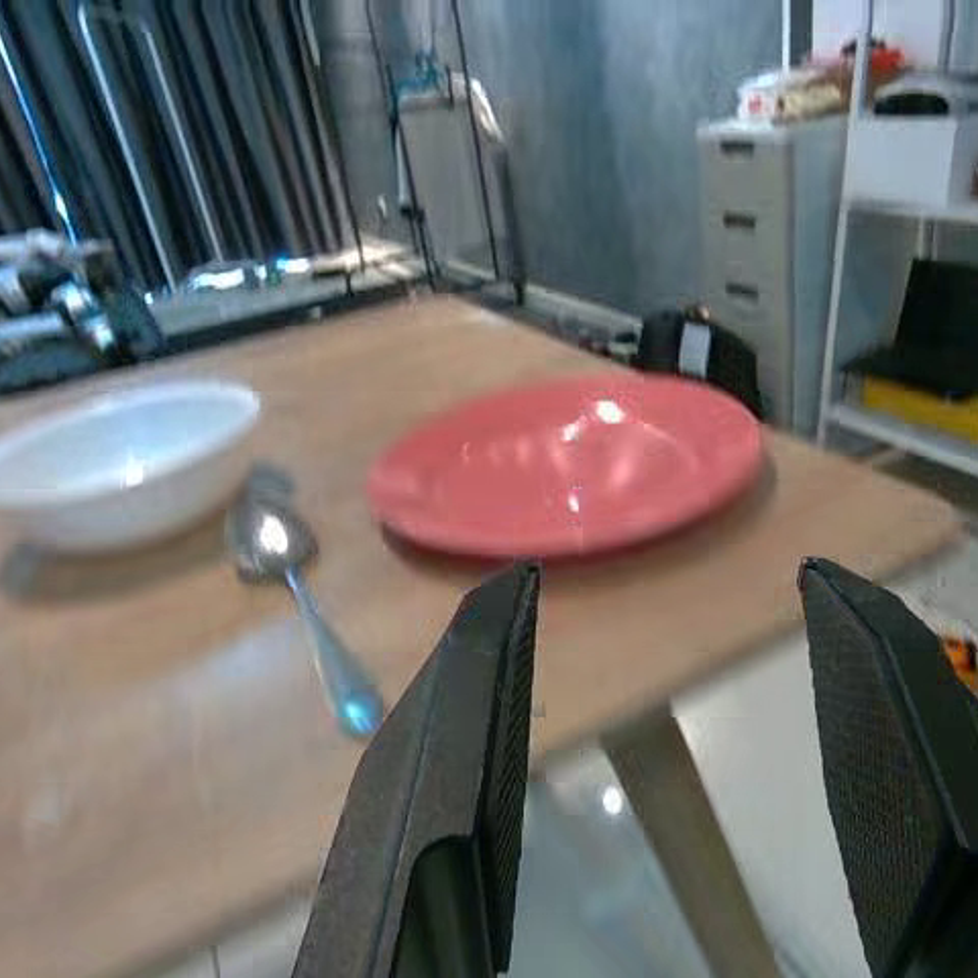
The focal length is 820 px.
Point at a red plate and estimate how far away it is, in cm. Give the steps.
Location: (585, 463)
Endpoints: (372, 504), (758, 432)
Size in the image = √((758 − 372)² + (504 − 432)²) = 393 px
Actual size ≈ 19.9 cm
Depth = focal length × actual size / size in the image = 820 × 19.9 / 393 = 41.5 cm
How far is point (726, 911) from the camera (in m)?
0.508
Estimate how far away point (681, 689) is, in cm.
28.1
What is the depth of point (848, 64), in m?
1.516
